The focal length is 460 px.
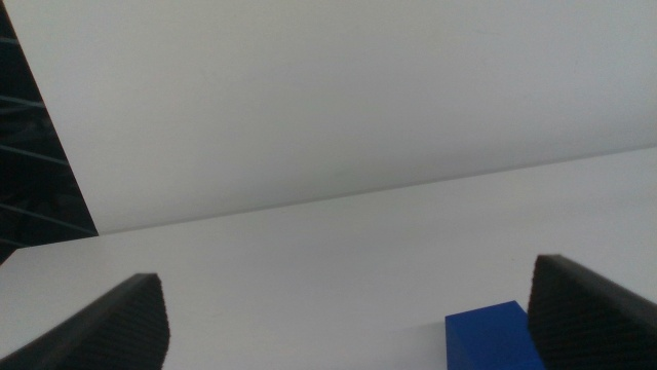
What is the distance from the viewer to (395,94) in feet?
1.946

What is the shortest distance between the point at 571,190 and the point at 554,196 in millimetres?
24

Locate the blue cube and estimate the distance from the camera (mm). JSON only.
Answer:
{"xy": [491, 336], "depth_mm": 279}

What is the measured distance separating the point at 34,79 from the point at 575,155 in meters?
0.705

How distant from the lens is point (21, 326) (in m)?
0.438

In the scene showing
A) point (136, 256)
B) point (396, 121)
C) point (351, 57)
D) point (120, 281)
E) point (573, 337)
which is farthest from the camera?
point (396, 121)

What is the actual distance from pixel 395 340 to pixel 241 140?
333mm

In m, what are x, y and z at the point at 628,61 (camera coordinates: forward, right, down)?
(0.619, 0.392, -0.168)

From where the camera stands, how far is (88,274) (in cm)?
50.6

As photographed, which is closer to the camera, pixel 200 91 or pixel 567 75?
pixel 200 91

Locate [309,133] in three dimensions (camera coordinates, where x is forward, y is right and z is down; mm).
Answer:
(599, -31, -70)

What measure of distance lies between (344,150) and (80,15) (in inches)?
13.29

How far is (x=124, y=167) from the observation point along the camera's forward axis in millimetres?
583

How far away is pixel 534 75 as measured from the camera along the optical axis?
0.610 m

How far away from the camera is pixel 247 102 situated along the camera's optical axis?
570 mm

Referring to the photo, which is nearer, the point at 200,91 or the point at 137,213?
the point at 200,91

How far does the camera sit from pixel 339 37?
1.813 feet

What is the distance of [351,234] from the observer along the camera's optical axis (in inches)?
20.12
